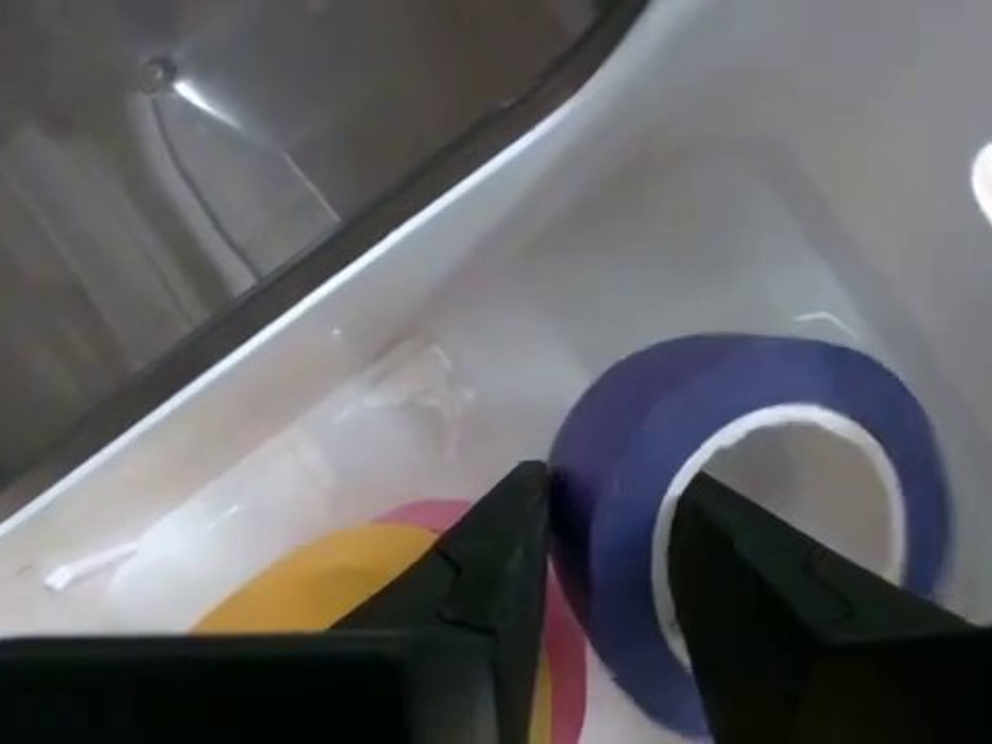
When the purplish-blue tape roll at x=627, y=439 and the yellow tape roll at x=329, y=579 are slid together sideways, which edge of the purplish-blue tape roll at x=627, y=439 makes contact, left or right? left
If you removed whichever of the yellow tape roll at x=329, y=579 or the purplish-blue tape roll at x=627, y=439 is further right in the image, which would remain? the yellow tape roll
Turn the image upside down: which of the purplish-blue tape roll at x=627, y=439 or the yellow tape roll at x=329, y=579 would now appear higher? the yellow tape roll
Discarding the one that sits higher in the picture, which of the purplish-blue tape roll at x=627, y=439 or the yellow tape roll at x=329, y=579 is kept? the yellow tape roll
